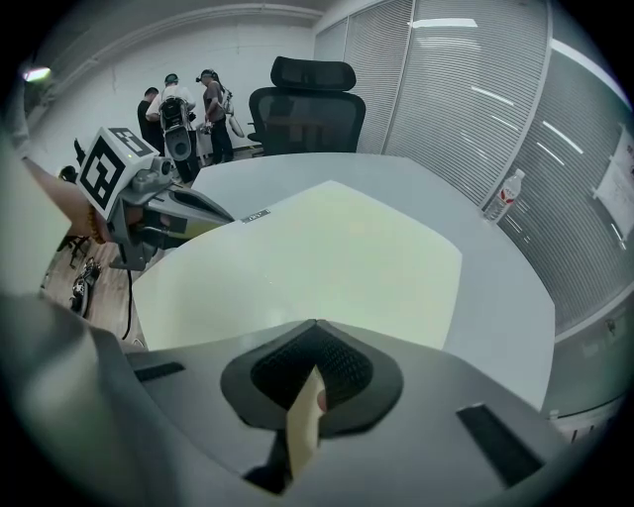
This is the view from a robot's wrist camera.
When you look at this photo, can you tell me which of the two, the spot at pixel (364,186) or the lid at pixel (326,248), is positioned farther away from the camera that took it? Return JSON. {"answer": "spot at pixel (364,186)"}
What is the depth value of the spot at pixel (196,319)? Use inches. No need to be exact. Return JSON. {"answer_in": 5}
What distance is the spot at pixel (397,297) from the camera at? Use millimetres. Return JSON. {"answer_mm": 136}
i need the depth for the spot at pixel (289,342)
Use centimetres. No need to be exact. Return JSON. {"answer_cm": 8}
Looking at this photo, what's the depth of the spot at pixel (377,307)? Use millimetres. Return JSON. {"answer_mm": 132}
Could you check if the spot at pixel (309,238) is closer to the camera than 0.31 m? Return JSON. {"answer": true}
